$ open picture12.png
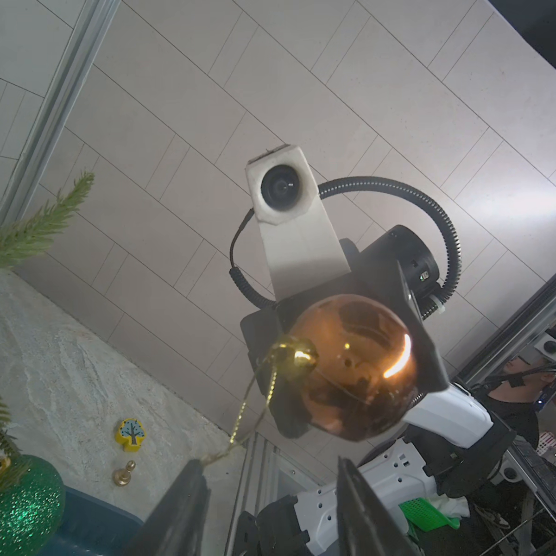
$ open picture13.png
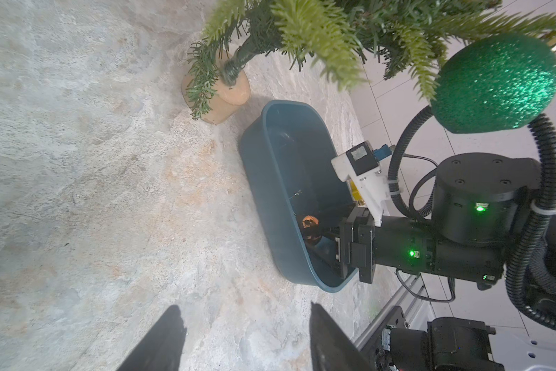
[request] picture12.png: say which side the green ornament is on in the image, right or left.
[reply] left
